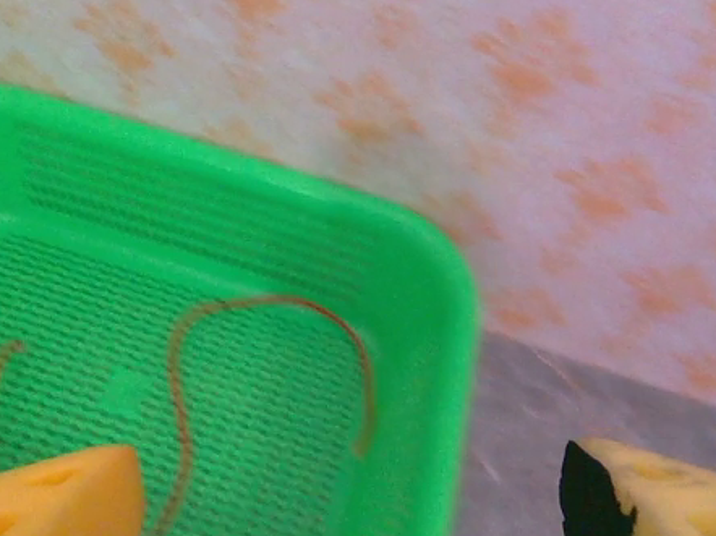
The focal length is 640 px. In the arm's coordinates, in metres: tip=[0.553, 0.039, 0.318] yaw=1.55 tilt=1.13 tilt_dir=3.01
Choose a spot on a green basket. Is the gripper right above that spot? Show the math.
Green basket: pixel (446, 334)
Where the gripper would land: below the picture
Offset right in the picture ≈ 0.101 m
Offset up in the picture ≈ 0.150 m
Picture right, in the arm's axes = (cos(yaw), sin(yaw)) = (cos(1.55), sin(1.55)) = (0.021, 1.000)
Picture up, in the arm's axes = (-sin(yaw), cos(yaw)) = (-1.000, 0.021)
Move = offset right × picture right + offset up × picture up = 0.101 × (0.021, 1.000) + 0.150 × (-1.000, 0.021) = (-0.148, 0.104) m
Goal = tip + move = (0.553, 0.039) + (-0.148, 0.104) = (0.405, 0.143) m
Length of the move = √((-0.148)² + 0.104²) = 0.181 m
Lined up (within 0.02 m)? 0.181 ≥ 0.02, so no
